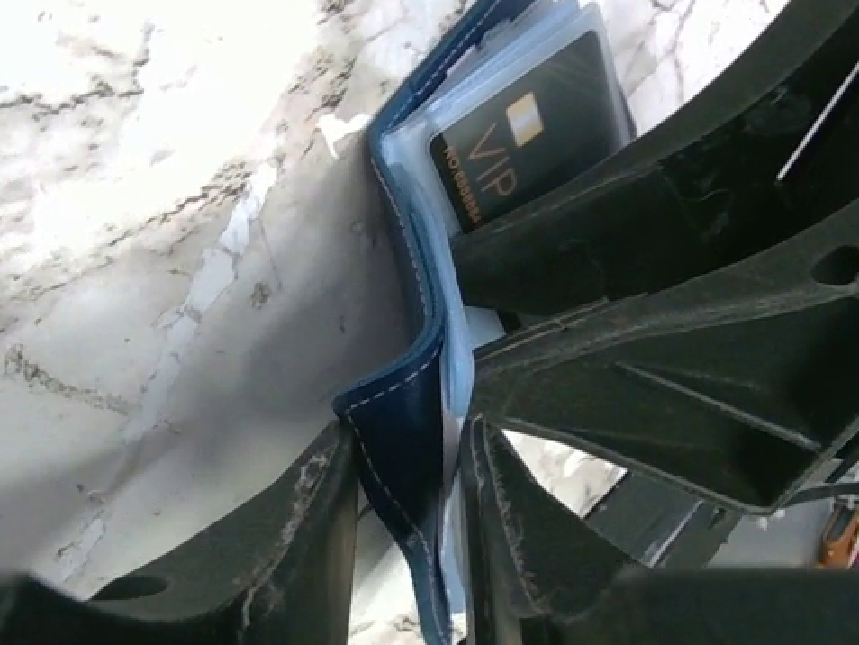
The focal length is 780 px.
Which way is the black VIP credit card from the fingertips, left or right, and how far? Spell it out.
right three centimetres

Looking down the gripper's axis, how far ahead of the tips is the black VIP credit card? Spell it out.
eight centimetres

